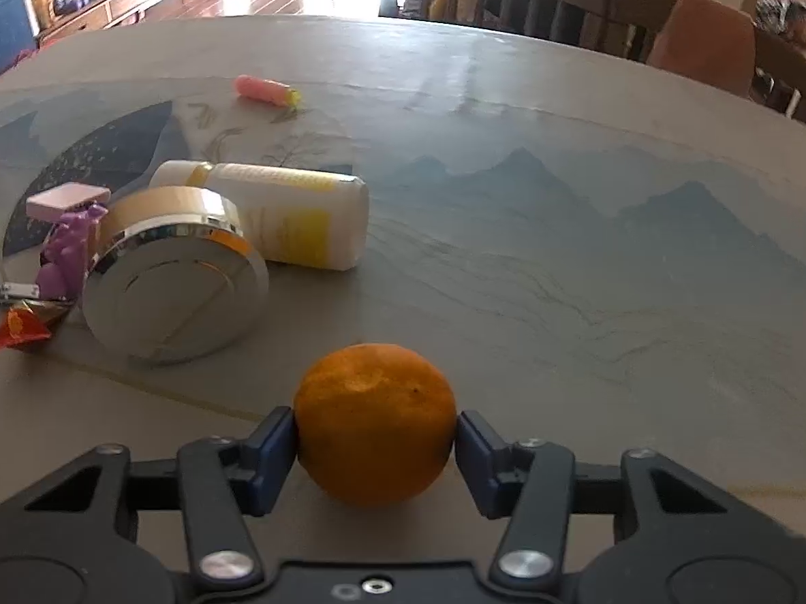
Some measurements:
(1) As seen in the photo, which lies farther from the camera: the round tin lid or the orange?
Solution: round tin lid
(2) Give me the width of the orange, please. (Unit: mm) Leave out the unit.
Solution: 41
